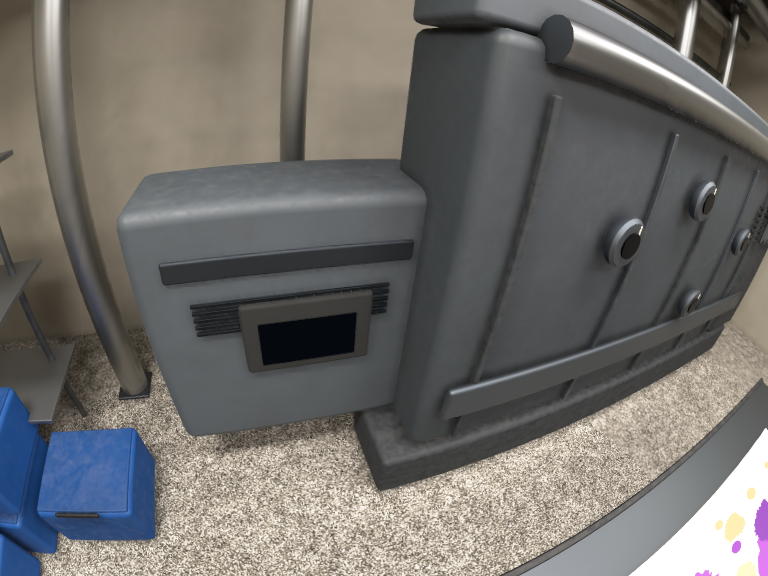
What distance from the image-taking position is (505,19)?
2.522 feet

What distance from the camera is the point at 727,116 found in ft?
3.47

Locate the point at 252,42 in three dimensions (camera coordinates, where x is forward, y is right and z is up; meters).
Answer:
(1.764, -0.729, 1.362)

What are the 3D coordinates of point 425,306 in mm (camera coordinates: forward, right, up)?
(1361, 147, -65)

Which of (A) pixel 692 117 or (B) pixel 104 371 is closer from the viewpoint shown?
(A) pixel 692 117

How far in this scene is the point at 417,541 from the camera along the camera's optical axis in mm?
1538

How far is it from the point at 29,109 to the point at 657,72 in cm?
298.5

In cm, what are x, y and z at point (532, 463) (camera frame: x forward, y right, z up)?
(193.5, 84.4, -99.7)

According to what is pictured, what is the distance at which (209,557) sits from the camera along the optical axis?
1.33m

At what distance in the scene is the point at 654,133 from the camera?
1.09 m

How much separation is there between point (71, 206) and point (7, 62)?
1.22 m

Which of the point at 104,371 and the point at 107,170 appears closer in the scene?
the point at 107,170

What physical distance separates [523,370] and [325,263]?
937 mm

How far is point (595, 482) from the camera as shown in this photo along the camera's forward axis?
181.2cm

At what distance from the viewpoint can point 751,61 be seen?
7.943 feet

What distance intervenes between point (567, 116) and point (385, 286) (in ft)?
2.73

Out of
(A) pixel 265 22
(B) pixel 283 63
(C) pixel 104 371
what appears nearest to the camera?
(B) pixel 283 63

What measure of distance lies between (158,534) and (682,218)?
2919 millimetres

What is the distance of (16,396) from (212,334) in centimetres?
113.5

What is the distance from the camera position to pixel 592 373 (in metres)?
1.94

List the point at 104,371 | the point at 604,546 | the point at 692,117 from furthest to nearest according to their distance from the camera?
the point at 104,371
the point at 692,117
the point at 604,546

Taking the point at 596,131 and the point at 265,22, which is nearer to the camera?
the point at 596,131

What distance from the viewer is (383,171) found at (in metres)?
1.39
